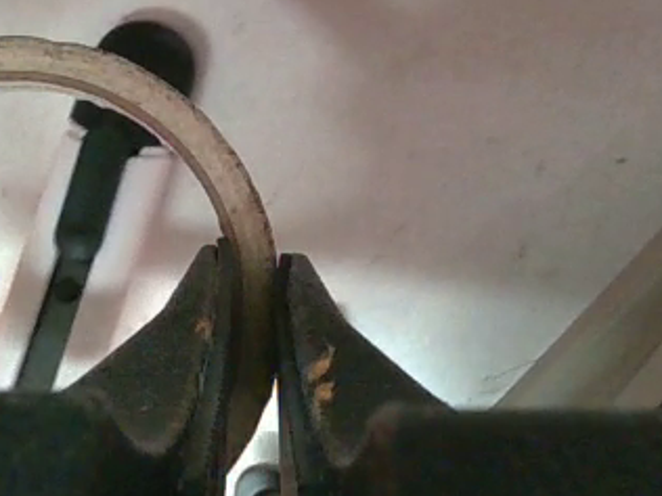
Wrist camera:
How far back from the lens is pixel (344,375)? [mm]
I'd say 91 millimeters.

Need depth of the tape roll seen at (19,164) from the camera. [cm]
Estimated at 21.4 centimeters.

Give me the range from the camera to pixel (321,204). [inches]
Depth: 8.6 inches.

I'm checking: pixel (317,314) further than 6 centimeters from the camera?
Yep.

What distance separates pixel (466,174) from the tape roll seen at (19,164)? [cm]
About 11.8 centimeters, straight-line.

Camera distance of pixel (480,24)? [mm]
Roughly 215 millimeters from the viewpoint.

